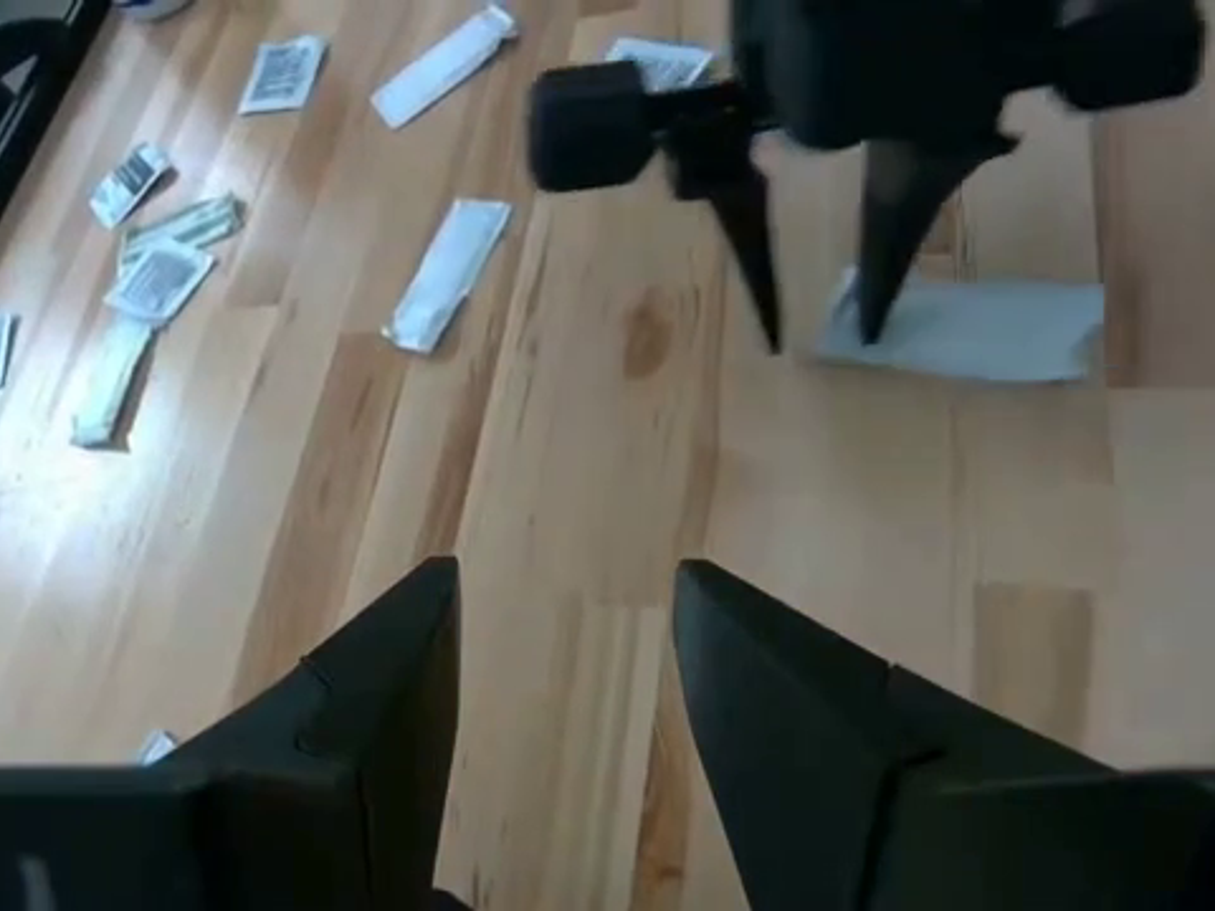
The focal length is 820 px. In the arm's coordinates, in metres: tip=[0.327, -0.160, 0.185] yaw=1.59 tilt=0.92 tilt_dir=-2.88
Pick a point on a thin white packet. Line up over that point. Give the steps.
Thin white packet: at (477, 218)
Going straight down, the gripper lands at: (706, 804)
Gap right in the picture ≈ -0.076 m
Gap up in the picture ≈ 0.269 m
Picture right, in the arm's axes = (cos(yaw), sin(yaw)) = (cos(1.59), sin(1.59)) = (-0.019, 1.000)
Picture up, in the arm's axes = (-sin(yaw), cos(yaw)) = (-1.000, -0.019)
Move = gap right · picture right + gap up · picture up = -0.076 · (-0.019, 1.000) + 0.269 · (-1.000, -0.019) = (-0.268, -0.081) m
Target = tip + move = (0.327, -0.160) + (-0.268, -0.081) = (0.059, -0.241) m
Length of the move = √((-0.268)² + (-0.081)²) = 0.280 m
Lined up before the move (within 0.02 m)? 0.280 ≥ 0.02, so no
